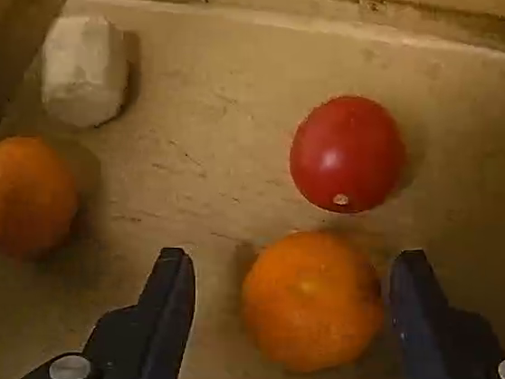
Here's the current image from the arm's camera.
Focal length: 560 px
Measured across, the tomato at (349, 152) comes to 2.9 centimeters.
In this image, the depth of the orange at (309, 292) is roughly 12.0 centimeters.
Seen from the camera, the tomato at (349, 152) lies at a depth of 13.5 centimeters.
